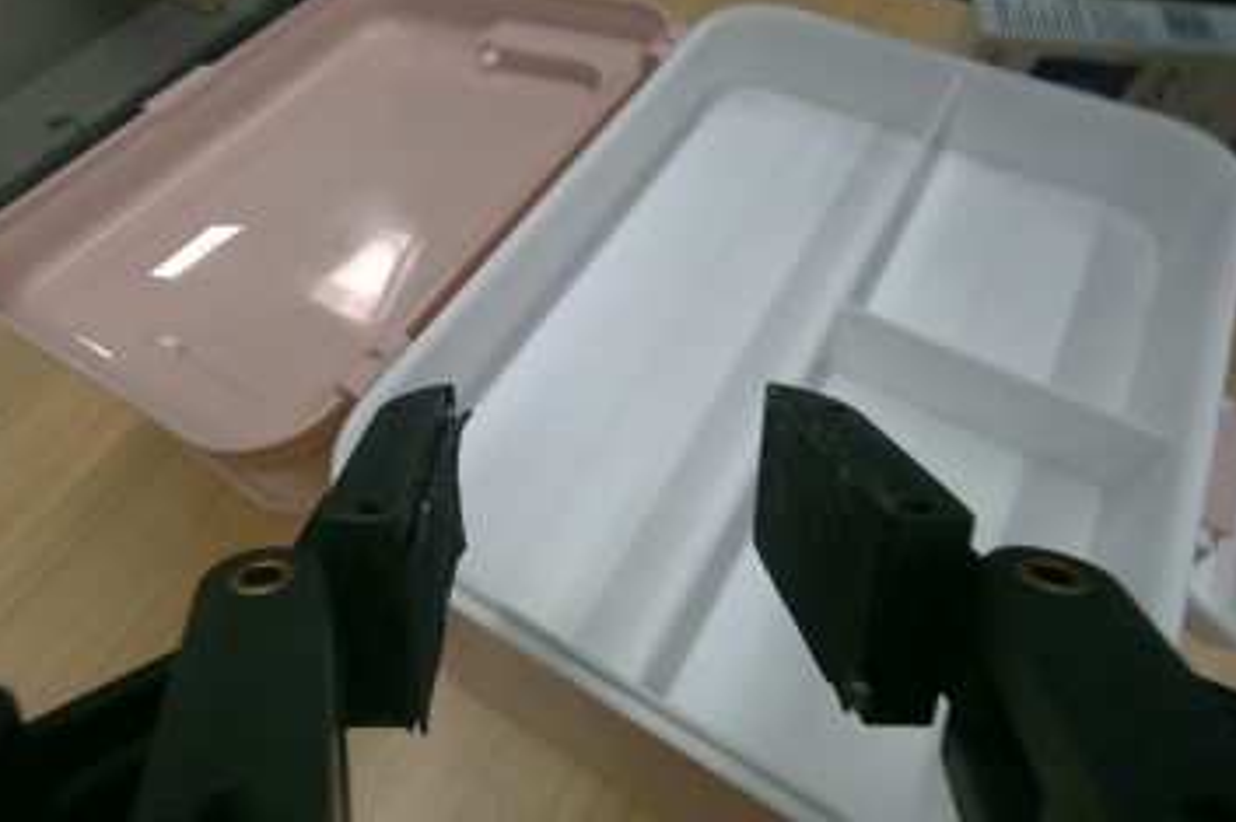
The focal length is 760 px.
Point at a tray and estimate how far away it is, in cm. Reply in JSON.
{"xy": [859, 218], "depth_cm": 23.0}
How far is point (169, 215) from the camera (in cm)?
26.5
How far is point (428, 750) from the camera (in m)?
0.247
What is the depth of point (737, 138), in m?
0.252
